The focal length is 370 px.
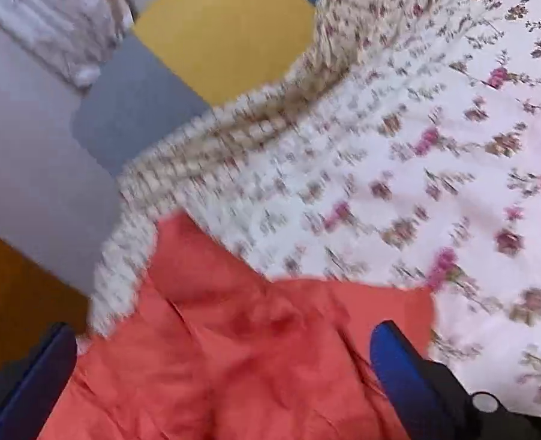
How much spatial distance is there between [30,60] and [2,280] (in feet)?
3.476

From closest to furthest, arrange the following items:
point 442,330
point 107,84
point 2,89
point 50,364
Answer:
1. point 50,364
2. point 442,330
3. point 107,84
4. point 2,89

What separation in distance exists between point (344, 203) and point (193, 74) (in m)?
0.744

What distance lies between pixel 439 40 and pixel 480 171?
12.91 inches

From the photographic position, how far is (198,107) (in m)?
0.945

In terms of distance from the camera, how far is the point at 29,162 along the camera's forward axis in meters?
1.352

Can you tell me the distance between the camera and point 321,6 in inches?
31.01

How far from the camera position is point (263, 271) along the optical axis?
13.79 inches

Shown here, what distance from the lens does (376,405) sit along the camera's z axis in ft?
0.569

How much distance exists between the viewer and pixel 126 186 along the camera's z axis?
1042 millimetres

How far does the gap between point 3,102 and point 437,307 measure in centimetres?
162.2

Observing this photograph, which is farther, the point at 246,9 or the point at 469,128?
the point at 246,9

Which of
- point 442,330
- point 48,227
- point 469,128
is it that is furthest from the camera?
point 48,227

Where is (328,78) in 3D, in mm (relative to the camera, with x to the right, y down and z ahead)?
(142, -328, 818)

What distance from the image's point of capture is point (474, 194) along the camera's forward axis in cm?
22.1

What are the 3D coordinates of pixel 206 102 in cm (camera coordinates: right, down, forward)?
(-16.5, -31.1, 93.7)

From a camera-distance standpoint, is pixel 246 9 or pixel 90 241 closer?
pixel 246 9

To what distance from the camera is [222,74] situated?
901mm

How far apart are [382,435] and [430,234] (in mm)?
133

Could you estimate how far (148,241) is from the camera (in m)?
0.859

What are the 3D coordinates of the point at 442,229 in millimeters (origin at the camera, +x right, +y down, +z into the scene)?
(115, 6, 228)

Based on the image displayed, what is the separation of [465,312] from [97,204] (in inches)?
62.46
